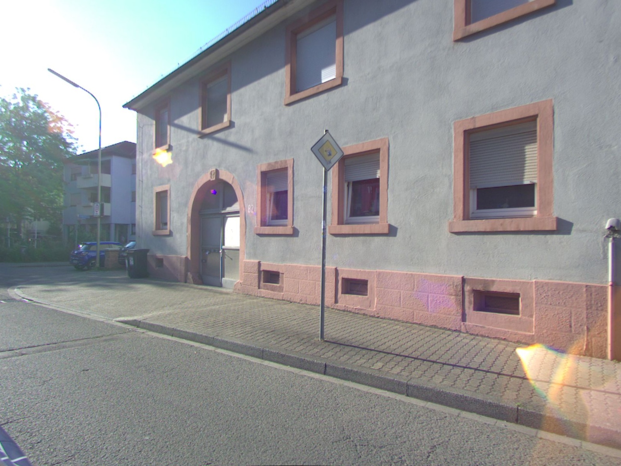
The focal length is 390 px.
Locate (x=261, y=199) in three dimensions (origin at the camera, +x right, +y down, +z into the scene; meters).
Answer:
(-1.24, -0.83, 9.76)

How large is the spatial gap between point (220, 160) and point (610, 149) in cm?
890

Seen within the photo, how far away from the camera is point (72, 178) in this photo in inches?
1634

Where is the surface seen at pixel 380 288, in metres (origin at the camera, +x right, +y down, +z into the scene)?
(1.27, 0.98, 7.08)

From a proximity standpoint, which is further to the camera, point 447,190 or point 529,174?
point 447,190

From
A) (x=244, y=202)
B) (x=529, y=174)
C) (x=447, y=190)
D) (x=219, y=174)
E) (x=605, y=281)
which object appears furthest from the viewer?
(x=219, y=174)

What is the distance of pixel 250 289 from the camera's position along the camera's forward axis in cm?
993

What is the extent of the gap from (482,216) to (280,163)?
188 inches

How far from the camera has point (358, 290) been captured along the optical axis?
24.8 feet

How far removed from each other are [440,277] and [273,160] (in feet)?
16.3

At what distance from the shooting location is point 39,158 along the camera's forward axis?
136 feet

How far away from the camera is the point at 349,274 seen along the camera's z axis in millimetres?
7620

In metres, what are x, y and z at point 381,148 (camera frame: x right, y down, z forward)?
(1.31, -1.52, 7.21)

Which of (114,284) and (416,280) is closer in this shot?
(416,280)

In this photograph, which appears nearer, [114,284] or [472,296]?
[472,296]

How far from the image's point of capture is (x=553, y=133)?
17.4 ft

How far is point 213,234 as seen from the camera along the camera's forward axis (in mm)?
12076

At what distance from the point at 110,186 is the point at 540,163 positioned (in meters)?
39.4

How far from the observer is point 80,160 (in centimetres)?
3663

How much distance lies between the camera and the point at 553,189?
527cm

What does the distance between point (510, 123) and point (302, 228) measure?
4490mm

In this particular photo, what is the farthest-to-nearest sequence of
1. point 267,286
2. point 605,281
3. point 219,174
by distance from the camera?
point 219,174
point 267,286
point 605,281

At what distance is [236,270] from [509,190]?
734 centimetres
